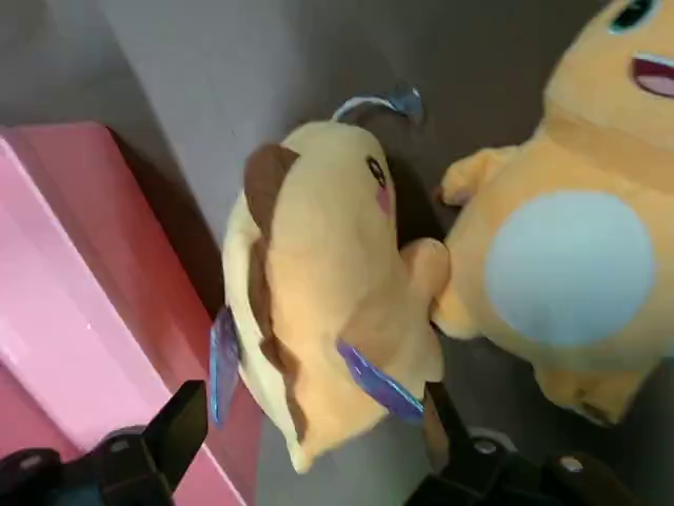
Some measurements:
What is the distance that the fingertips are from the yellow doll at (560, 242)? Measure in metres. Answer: around 0.150 metres
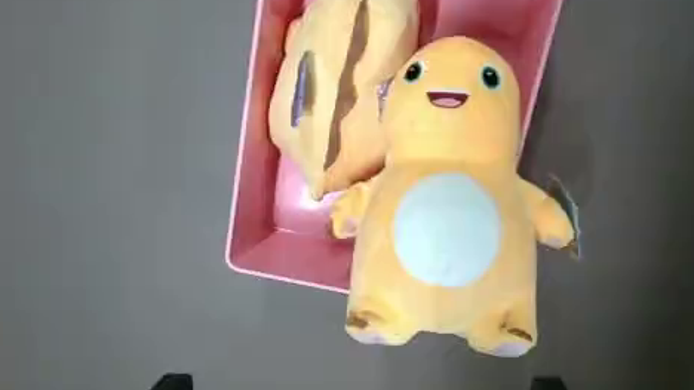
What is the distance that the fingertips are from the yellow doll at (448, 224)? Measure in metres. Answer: around 0.258 metres
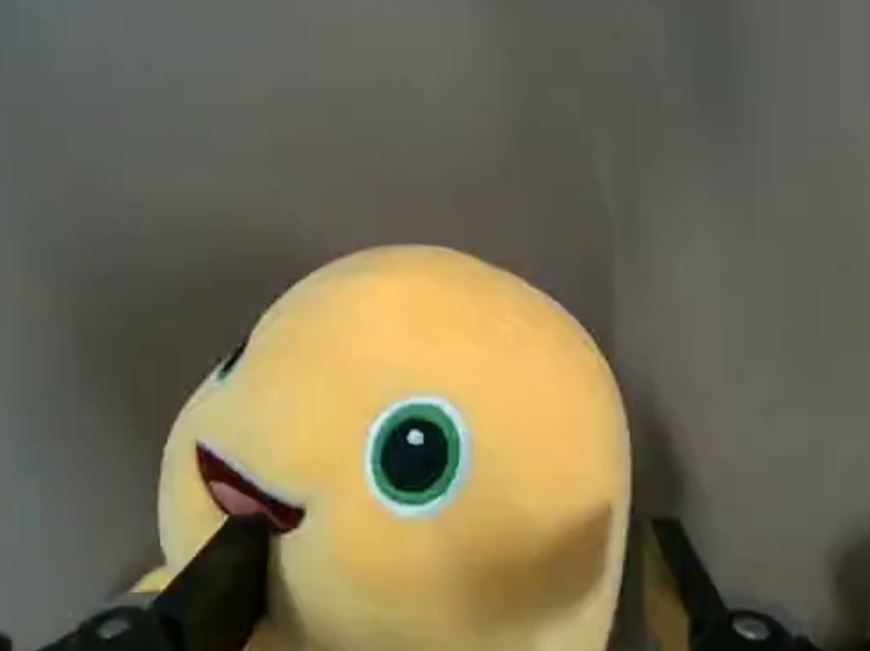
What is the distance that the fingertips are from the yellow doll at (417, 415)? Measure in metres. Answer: around 0.039 metres
